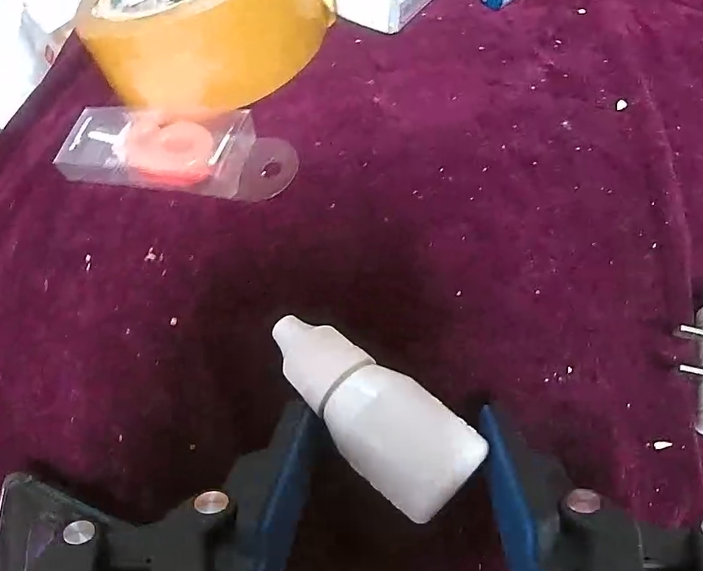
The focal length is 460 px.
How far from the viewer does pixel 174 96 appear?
0.526 ft

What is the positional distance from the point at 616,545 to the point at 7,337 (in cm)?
20.0

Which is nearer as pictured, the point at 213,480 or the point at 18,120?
the point at 213,480

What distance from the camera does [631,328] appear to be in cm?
12.6

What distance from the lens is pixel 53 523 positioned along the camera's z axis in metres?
0.10

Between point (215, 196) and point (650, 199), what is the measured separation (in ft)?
0.51

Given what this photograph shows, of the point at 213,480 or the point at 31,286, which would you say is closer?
the point at 213,480

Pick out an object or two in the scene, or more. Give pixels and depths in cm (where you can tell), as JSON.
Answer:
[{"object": "white dropper bottle", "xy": [389, 423], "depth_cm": 9.8}, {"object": "clear blister pack", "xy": [163, 152]}, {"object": "yellow tape roll", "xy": [201, 24], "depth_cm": 13.8}, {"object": "purple tablecloth", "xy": [495, 175], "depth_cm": 15.1}]

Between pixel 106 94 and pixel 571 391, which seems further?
pixel 106 94

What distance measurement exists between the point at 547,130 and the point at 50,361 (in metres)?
0.20

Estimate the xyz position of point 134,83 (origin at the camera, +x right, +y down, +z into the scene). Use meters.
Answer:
(-0.086, -0.078, 0.154)

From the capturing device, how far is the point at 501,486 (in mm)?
88

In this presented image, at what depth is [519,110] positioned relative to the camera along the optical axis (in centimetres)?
16.1

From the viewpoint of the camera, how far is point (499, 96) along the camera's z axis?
0.541 ft

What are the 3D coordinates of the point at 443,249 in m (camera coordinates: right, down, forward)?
(0.028, -0.011, 0.142)

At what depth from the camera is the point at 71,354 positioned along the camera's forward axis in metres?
0.14

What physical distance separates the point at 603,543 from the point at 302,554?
8.2 centimetres

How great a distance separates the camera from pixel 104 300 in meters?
0.15
